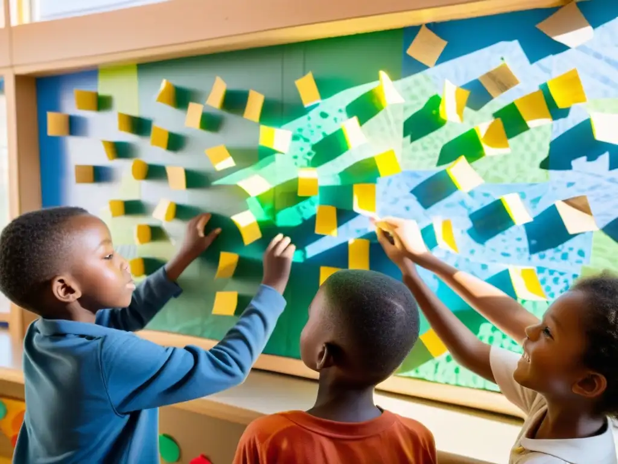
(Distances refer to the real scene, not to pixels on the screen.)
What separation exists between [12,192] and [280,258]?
0.89 meters

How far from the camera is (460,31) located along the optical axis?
2.99 feet

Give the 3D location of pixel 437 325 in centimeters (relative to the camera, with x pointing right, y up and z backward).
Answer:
(25, -18, -89)

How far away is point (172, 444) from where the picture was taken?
109 cm

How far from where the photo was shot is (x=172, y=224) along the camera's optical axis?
122cm

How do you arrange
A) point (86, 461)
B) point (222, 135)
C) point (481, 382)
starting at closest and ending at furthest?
point (86, 461)
point (481, 382)
point (222, 135)

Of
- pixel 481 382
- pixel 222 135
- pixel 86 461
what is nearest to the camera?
pixel 86 461

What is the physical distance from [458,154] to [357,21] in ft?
1.11

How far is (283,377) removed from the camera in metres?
1.13

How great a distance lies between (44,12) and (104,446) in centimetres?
129

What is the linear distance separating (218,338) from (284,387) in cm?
24

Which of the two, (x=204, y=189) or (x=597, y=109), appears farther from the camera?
(x=204, y=189)

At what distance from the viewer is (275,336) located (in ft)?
3.71

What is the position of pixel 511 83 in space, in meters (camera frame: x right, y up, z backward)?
(0.39, 0.29, -0.88)

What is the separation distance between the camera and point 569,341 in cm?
60

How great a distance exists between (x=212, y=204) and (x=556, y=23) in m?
0.83

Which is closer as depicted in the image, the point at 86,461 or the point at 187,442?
the point at 86,461

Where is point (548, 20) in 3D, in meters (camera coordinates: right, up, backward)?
(0.44, 0.39, -0.84)

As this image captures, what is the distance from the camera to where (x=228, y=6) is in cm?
102

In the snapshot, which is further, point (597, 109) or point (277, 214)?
point (277, 214)

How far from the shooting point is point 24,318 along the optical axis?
1.39m

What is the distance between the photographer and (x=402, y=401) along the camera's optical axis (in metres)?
1.00

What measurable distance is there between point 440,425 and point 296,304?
41 cm
